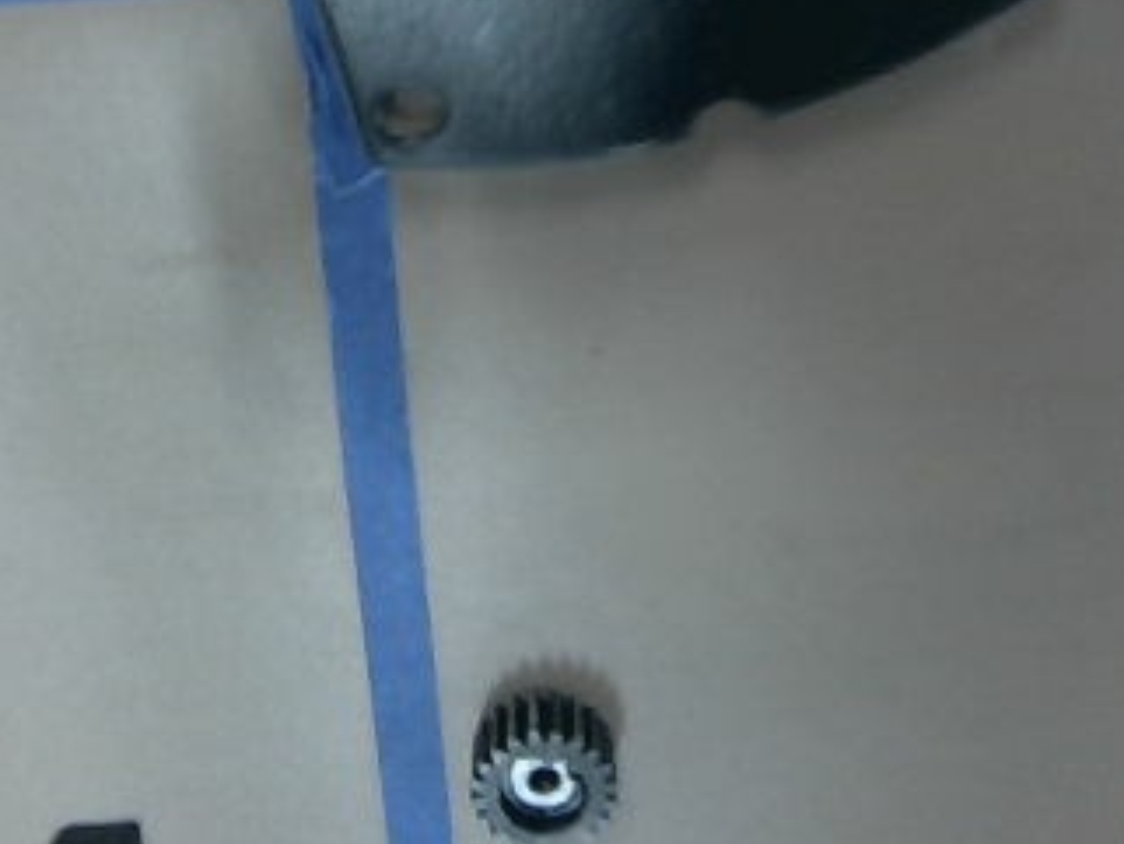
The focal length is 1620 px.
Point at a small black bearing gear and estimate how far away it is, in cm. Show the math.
Pixel: (547, 782)
Endpoints: (544, 691), (544, 842)
Size in pixels = 842 - 691 = 151 px
Physical size ≈ 2.5 cm
Distance = focal length * physical size / size in pixels = 1620 * 2.5 / 151 = 26.8 cm
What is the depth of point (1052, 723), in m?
0.256
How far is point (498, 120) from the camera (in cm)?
21.5
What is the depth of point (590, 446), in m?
0.242
